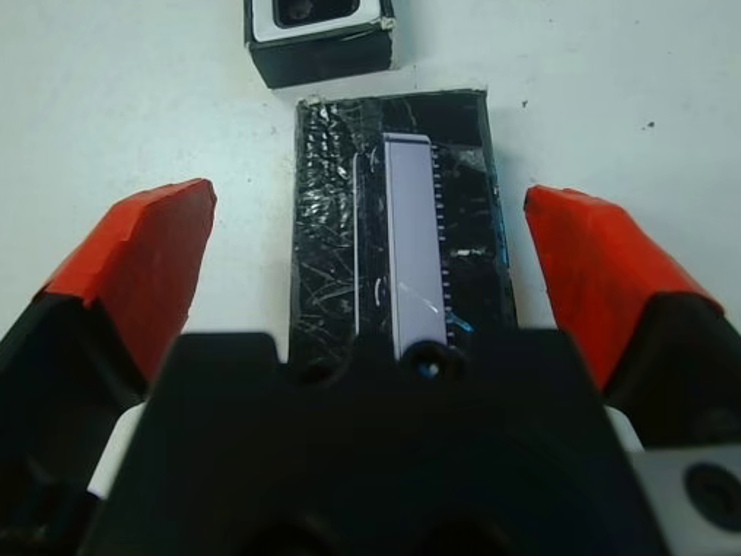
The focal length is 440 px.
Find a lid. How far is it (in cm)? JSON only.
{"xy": [397, 219], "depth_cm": 11.0}
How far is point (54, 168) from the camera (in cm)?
16.7
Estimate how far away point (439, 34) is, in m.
0.159
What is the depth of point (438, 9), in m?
0.162
